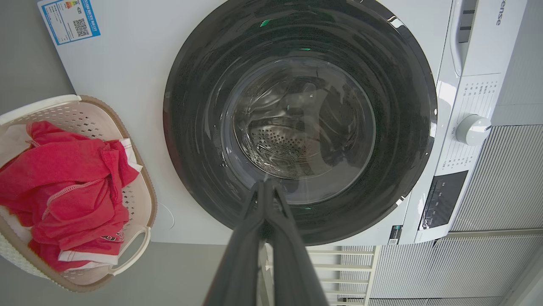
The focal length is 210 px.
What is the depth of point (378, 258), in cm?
125.3
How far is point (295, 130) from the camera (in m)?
0.404
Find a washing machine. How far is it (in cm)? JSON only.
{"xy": [323, 96], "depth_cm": 36.5}
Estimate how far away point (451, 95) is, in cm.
31.5
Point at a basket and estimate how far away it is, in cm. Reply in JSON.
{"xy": [82, 115], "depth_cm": 33.2}
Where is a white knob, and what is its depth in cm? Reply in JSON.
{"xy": [474, 126], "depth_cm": 33.2}
